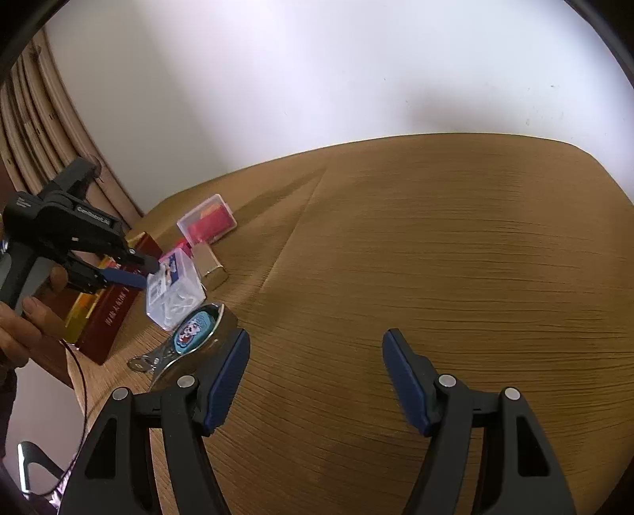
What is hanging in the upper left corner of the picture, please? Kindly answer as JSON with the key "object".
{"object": "curtain"}
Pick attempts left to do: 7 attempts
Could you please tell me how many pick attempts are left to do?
7 attempts
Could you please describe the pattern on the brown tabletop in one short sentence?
It has a pattern of fine, darker lines like wood grain.
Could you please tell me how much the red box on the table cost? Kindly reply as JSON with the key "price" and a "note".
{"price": null, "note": "The photo does not show what the box cost, so I can't tell."}
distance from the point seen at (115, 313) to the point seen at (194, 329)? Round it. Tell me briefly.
They're about 0.21 m apart.
